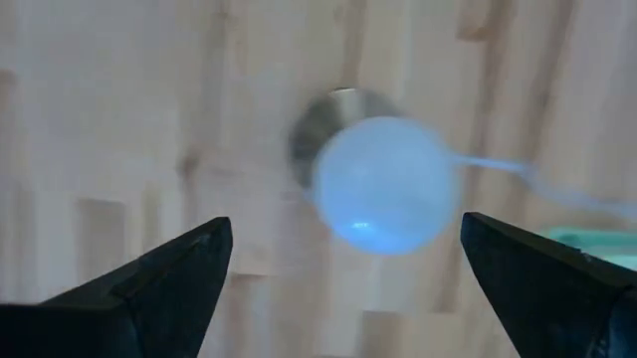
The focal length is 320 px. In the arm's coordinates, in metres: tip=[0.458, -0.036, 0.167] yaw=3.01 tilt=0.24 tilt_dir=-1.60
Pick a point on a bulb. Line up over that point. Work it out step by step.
Bulb: at (383, 173)
Where the gripper would land: (333, 176)
Offset right in the image ~ 0.016 m
Offset up in the image ~ 0.018 m
Image right, in the arm's axes = (cos(yaw), sin(yaw)) = (cos(3.01), sin(3.01)) = (-0.991, 0.131)
Image up, in the arm's axes = (-sin(yaw), cos(yaw)) = (-0.131, -0.991)
Move = offset right * image right + offset up * image up = 0.016 * (-0.991, 0.131) + 0.018 * (-0.131, -0.991) = (-0.018, -0.016) m
New position = tip + move = (0.458, -0.036) + (-0.018, -0.016) = (0.440, -0.052) m
Distance to move = sqrt((-0.018)**2 + (-0.016)**2) = 0.024 m
Lined up before the move (within 0.02 m)? 0.024 >= 0.02, so no
